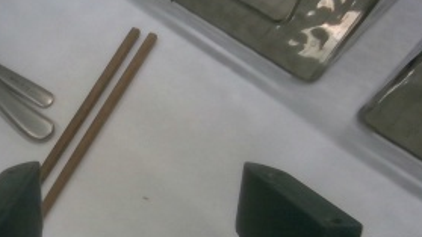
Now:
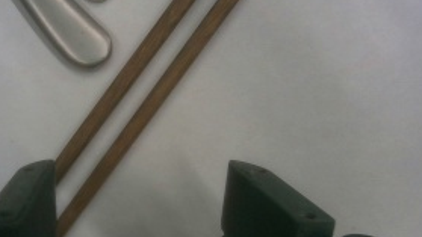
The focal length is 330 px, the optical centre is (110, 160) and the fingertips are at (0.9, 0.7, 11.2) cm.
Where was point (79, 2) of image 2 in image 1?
[33, 107]
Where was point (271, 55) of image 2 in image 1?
[146, 118]
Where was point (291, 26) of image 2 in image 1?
[154, 103]
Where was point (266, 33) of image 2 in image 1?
[141, 108]
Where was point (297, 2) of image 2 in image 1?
[156, 91]
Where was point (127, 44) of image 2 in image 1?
[63, 125]
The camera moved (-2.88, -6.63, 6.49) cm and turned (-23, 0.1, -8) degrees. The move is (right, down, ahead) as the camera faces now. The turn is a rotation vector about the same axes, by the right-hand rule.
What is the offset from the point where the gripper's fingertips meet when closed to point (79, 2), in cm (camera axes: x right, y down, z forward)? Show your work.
Match in image 1: (33, 107)
Lens distortion: small
Without the rotation = (33, 107) rotated by (23, -0.1, 8) degrees = (39, -60)
Parallax in y = -60 - 2 = -62 px
Pixels from centre = -60 - 160 = -220 px
Depth = (focal length * move down - pixels from centre * move ahead) / parallax = (330 * (-6.63) - (-220) * 6.49) / (-62) = (-2187.9 - (-1427.8)) / (-62) = -760.1 / (-62) = 12.3 cm
Right of the camera = (x - centre x) * depth / focal length = (79 - 110) * 12.3 / 330 = -1.2 cm
Down from the camera = (y - centre y) * depth / focal length = (2 - 160) * 12.3 / 330 = -5.9 cm
From the fingertips = (right, down, depth) - fingertips = (-1.2, -5.9, 12.3) - (0.9, 0.7, 11.2) = (-2.1, -6.6, 1.1) cm
Between the fingers? no
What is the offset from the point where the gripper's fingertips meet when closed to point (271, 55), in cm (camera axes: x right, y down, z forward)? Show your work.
Match in image 1: (146, 118)
Lens distortion: small
Without the rotation = (146, 118) rotated by (23, -0.1, 8) degrees = (167, -25)
Parallax in x = 167 - 271 = -104 px
Pixels from centre = 167 - 110 = 57 px
Depth = (focal length * move right - pixels from centre * move ahead) / parallax = (330 * (-2.88) - 57 * 6.49) / (-104) = (-950.4 - 369.93) / (-104) = -1320.33 / (-104) = 12.7 cm
Right of the camera = (x - centre x) * depth / focal length = (271 - 110) * 12.7 / 330 = 6.2 cm
Down from the camera = (y - centre y) * depth / focal length = (55 - 160) * 12.7 / 330 = -4.0 cm
From the fingertips = (right, down, depth) - fingertips = (6.2, -4.0, 12.7) - (0.9, 0.7, 11.2) = (5.3, -4.7, 1.5) cm
Between the fingers? no
